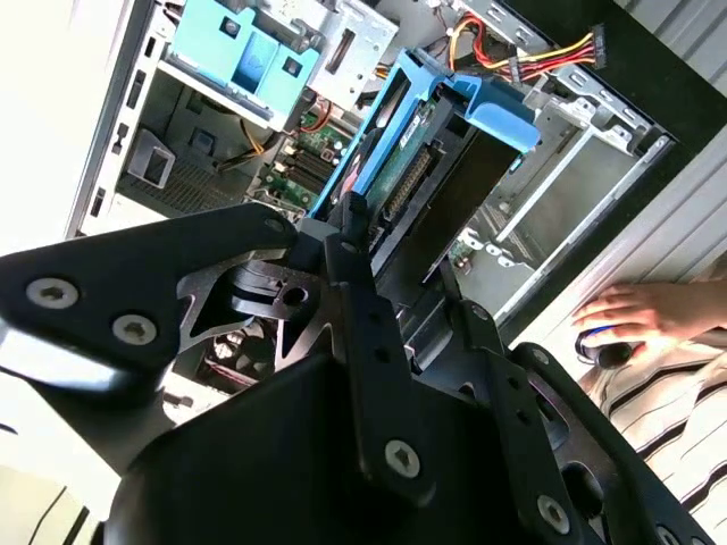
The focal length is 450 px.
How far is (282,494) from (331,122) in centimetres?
43.4

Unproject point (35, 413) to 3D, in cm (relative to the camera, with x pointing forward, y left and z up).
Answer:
(6.5, 4.7, -2.1)

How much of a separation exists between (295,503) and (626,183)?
0.340m

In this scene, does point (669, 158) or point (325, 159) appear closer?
point (669, 158)

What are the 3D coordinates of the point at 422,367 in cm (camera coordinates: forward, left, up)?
(13.2, -1.8, -2.9)

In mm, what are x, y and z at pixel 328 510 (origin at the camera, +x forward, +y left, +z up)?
(61, 5, -33)

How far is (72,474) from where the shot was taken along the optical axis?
0.216ft

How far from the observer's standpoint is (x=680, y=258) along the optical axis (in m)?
0.541

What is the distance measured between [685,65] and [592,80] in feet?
0.181

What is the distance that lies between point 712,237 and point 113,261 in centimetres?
64.4

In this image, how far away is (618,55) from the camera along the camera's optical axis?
0.896 ft

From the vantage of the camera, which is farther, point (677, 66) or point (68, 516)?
point (68, 516)

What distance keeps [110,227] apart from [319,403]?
33.9cm

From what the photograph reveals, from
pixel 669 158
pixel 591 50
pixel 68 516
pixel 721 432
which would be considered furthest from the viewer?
pixel 68 516

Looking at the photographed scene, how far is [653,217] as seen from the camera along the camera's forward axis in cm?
51.7

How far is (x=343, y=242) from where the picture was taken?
12.3cm

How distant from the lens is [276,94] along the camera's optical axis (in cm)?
28.9

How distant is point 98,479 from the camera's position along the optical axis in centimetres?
6.3

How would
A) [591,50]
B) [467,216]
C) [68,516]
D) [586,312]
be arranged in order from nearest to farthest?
[467,216], [591,50], [586,312], [68,516]

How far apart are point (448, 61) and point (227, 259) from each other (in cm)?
33.8

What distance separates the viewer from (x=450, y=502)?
0.068 m

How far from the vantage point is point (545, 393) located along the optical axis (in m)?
0.112

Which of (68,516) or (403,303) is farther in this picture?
(68,516)
